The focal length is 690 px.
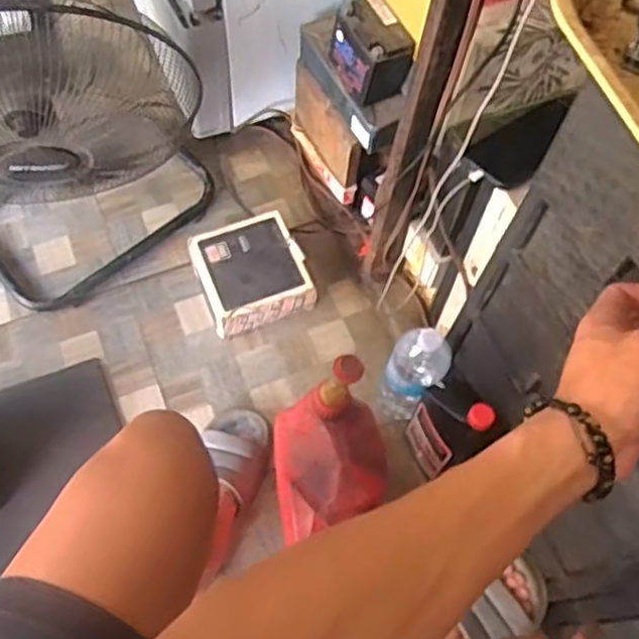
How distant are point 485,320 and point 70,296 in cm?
73.2

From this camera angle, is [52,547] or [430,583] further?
[52,547]

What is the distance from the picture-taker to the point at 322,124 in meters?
1.20

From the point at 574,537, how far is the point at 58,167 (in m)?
0.82

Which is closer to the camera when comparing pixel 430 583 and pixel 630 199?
pixel 430 583

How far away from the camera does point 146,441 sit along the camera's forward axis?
1.770 feet

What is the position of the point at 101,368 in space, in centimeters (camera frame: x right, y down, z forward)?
(-37.2, 8.2, 114.8)

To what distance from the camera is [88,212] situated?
1285 millimetres

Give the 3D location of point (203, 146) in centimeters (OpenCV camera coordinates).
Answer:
(-23.2, -34.0, 133.9)

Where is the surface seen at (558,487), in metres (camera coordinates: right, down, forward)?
(0.134, 0.095, 0.409)

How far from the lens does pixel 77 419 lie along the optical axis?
105.4cm

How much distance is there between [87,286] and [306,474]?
1.995 feet

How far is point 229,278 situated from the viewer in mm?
1184

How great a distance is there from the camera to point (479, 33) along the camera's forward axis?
0.80m

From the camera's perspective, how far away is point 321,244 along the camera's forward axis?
1299 mm

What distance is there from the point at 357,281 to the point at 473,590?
896mm

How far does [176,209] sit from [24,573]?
35.78 inches

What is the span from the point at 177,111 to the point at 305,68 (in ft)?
1.04

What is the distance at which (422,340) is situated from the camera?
94.8 centimetres

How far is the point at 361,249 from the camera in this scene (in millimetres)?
1282
